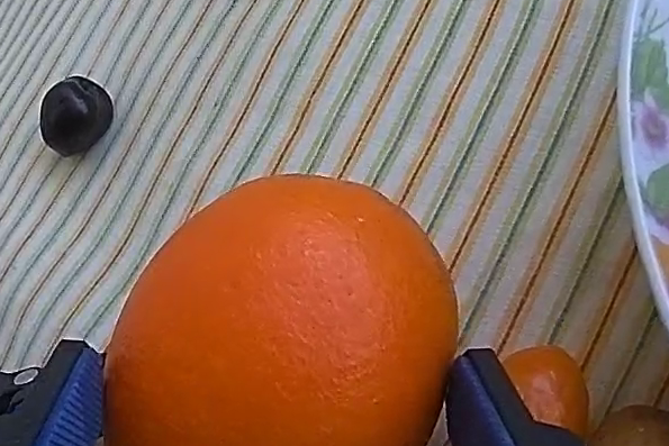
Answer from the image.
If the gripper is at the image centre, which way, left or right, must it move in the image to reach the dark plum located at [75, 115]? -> left
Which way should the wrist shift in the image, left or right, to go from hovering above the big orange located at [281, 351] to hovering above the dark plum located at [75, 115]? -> left
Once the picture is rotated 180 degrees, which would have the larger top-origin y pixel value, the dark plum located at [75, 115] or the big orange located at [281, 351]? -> the dark plum
